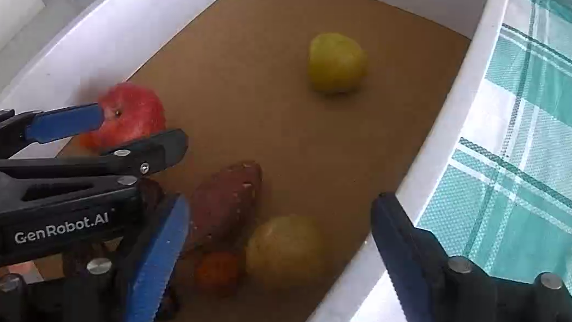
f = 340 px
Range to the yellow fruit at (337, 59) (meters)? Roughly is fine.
Looks like 0.26 meters.
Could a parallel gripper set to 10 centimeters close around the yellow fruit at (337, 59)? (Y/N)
Y
